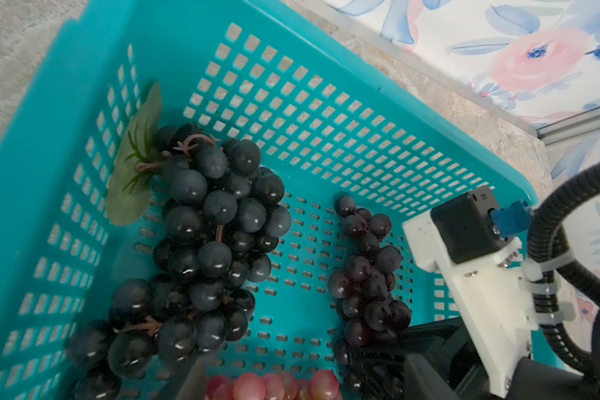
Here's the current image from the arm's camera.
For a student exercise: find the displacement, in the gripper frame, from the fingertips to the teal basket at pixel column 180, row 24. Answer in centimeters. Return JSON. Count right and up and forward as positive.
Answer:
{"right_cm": -6.2, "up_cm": 7.8, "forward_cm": 11.6}
